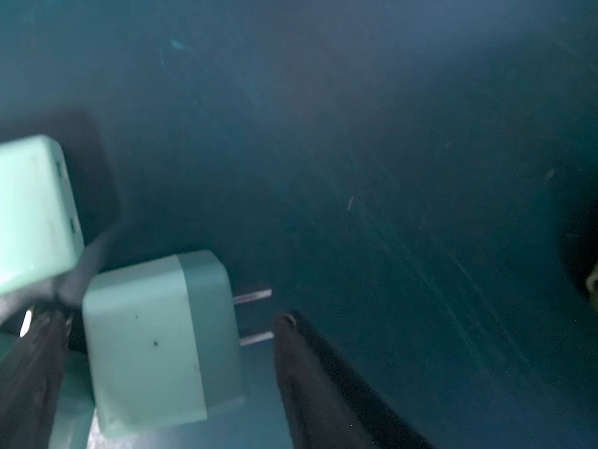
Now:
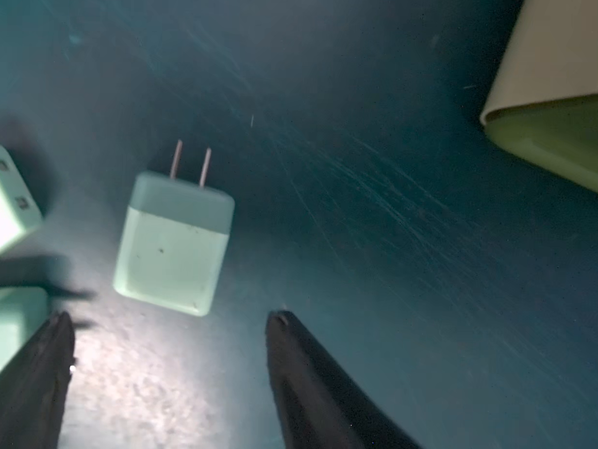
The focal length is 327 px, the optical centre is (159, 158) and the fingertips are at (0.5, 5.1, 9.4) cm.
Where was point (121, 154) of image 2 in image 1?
[195, 193]
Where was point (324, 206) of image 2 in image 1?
[405, 324]
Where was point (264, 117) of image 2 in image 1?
[364, 203]
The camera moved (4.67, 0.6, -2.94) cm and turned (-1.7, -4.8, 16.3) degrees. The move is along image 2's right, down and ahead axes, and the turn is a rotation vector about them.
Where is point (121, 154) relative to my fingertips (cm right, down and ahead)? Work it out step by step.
In image 1: (195, 193)
Lens distortion: small
Corrected for the turn = (195, 193) rotated by (1.7, 4.8, -16.3) degrees = (230, 168)
Shift in x = 230 - 121 = 109 px
Pixels from centre = 230 - 159 = 71 px
Depth = (focal length * move right - pixels from centre * move ahead) / shift = (327 * 4.67 - 71 * (-2.94)) / 109 = (1527.09 - (-208.74)) / 109 = 1735.83 / 109 = 15.9 cm
Right of the camera = (x - centre x) * depth / focal length = (121 - 159) * 15.9 / 327 = -1.8 cm
Down from the camera = (y - centre y) * depth / focal length = (154 - 158) * 15.9 / 327 = -0.2 cm
From the fingertips = (right, down, depth) - fingertips = (-1.8, -0.2, 15.9) - (0.5, 5.1, 9.4) = (-2.3, -5.3, 6.5) cm
Between the fingers? no
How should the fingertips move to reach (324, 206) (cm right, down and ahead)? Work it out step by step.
In image 1: (405, 324)
Lens distortion: small
Corrected for the turn = (405, 324) rotated by (1.7, 4.8, -16.3) degrees = (486, 240)
Shift in x = 486 - 324 = 162 px
Pixels from centre = 486 - 159 = 327 px
Depth = (focal length * move right - pixels from centre * move ahead) / shift = (327 * 4.67 - 327 * (-2.94)) / 162 = (1527.09 - (-961.38)) / 162 = 2488.47 / 162 = 15.4 cm
Right of the camera: about 7.8 cm
Down from the camera: about 2.1 cm
From the fingertips = (right, down, depth) - fingertips = (7.8, 2.1, 15.4) - (0.5, 5.1, 9.4) = (7.3, -3.0, 6.0) cm
Between the fingers? no
